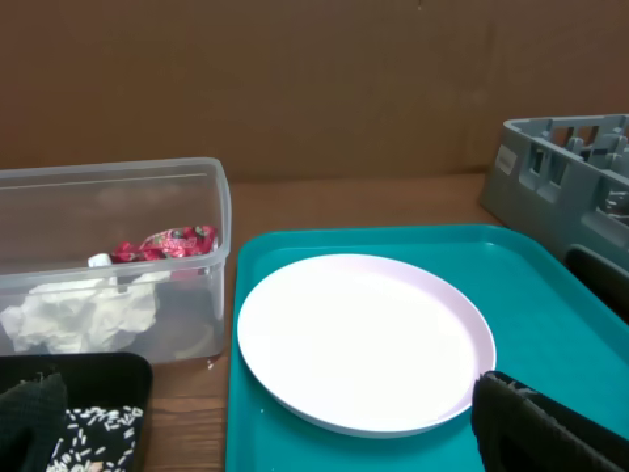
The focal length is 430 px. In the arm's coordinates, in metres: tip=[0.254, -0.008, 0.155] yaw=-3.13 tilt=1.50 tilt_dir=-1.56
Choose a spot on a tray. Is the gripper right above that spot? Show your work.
Tray: pixel (545, 281)
Where the gripper would land: below the picture
Error right in the picture ≈ 0.259 m
Error up in the picture ≈ 0.257 m
Picture right, in the arm's axes = (cos(yaw), sin(yaw)) = (cos(-3.13), sin(-3.13)) = (-1.000, -0.012)
Picture up, in the arm's axes = (-sin(yaw), cos(yaw)) = (0.012, -1.000)
Move = error right × picture right + error up × picture up = 0.259 × (-1.000, -0.012) + 0.257 × (0.012, -1.000) = (-0.256, -0.260) m
Target = tip + move = (0.254, -0.008) + (-0.256, -0.260) = (-0.002, -0.268) m
Distance to move = √((-0.256)² + (-0.260)²) = 0.365 m
Lined up (within 0.02 m)? 0.365 ≥ 0.02, so no
